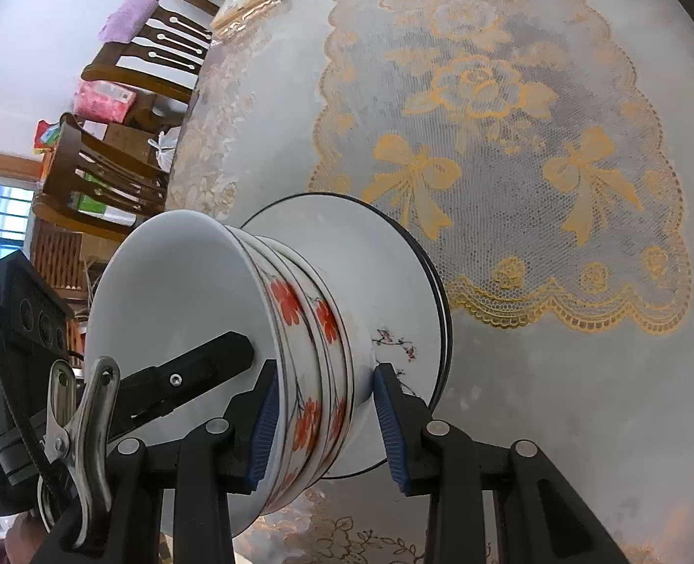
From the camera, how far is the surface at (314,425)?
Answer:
0.084 meters
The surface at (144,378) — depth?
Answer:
0.091 meters
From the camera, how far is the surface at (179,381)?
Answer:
0.101 meters
